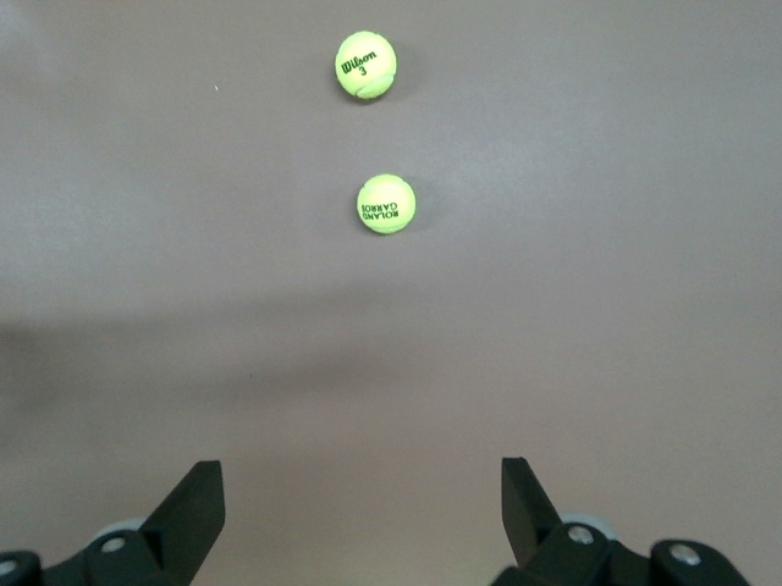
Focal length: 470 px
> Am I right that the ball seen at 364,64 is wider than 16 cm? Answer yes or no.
No.
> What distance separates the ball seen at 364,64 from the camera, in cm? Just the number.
50.6
